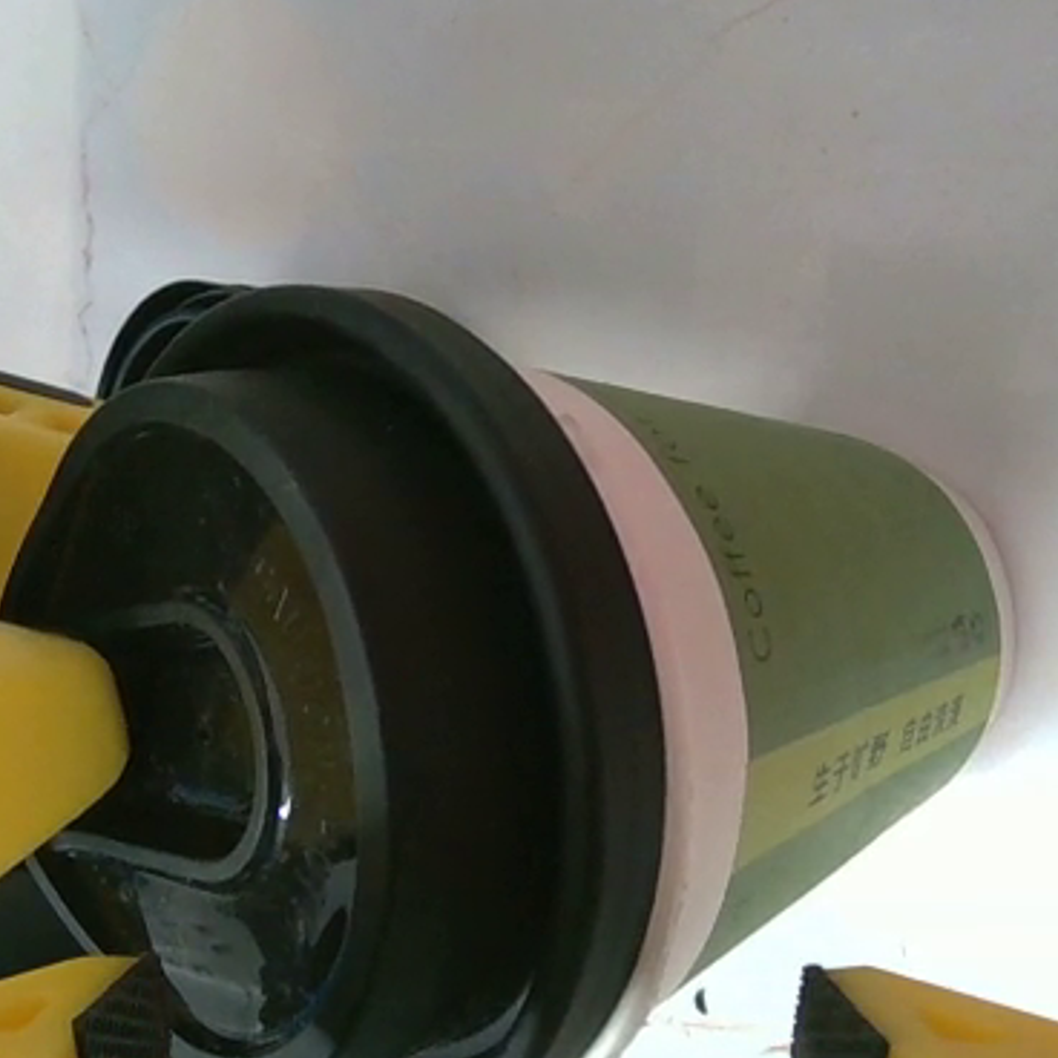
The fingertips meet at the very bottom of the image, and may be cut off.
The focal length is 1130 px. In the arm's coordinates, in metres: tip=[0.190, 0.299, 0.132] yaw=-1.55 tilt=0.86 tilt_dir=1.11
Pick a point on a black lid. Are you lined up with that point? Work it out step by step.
Black lid: at (326, 728)
Going straight down, the gripper lands at: (495, 1010)
Offset right in the picture ~ -0.013 m
Offset up in the picture ~ 0.023 m
Picture right, in the arm's axes = (cos(yaw), sin(yaw)) = (cos(-1.55), sin(-1.55)) = (0.021, -1.000)
Picture up, in the arm's axes = (-sin(yaw), cos(yaw)) = (1.000, 0.021)
Move = offset right * picture right + offset up * picture up = -0.013 * (0.021, -1.000) + 0.023 * (1.000, 0.021) = (0.023, 0.013) m
New position = tip + move = (0.190, 0.299) + (0.023, 0.013) = (0.213, 0.312) m
Length of the move = sqrt(0.023**2 + 0.013**2) = 0.026 m
Lined up (within 0.02 m)? 0.026 >= 0.02, so no
